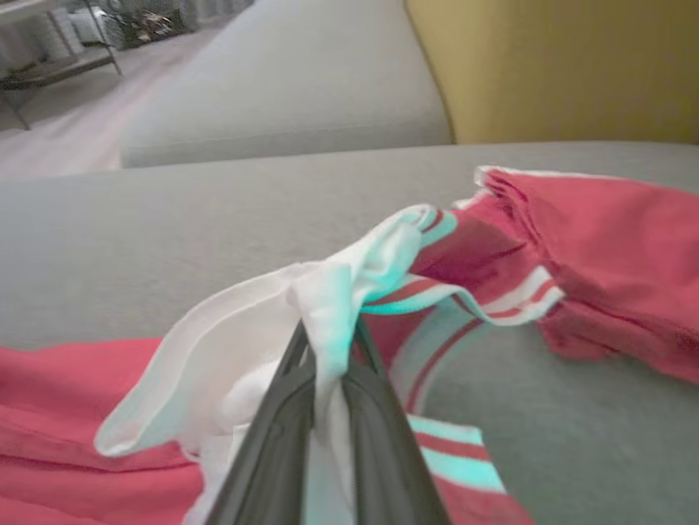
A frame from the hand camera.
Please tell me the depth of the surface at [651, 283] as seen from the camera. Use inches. About 7.2 in.
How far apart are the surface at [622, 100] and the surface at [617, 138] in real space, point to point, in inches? About 1.9 in.
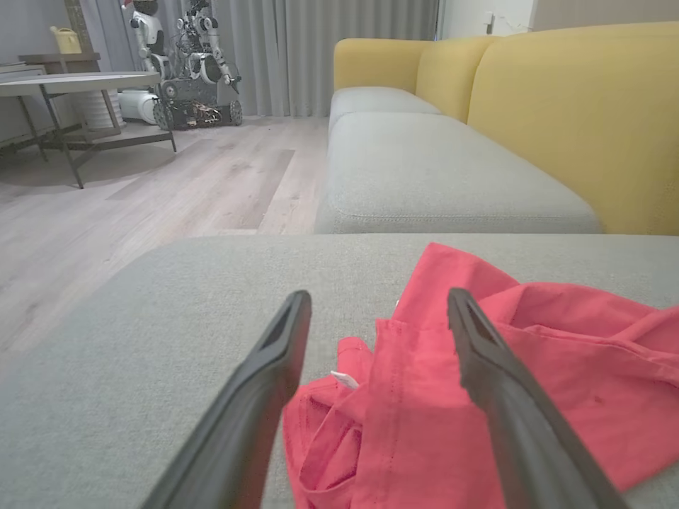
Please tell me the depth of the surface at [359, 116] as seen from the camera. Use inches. About 55.1 in.
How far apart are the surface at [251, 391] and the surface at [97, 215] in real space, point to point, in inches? About 66.6 in.
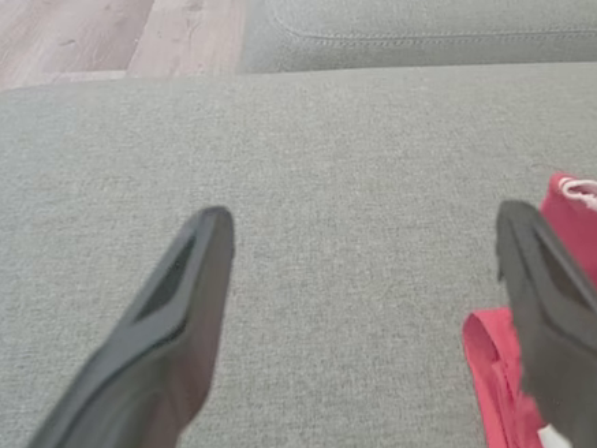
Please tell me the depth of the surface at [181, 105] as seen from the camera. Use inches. About 18.0 in.
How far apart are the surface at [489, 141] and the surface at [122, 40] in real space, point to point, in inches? About 47.6 in.
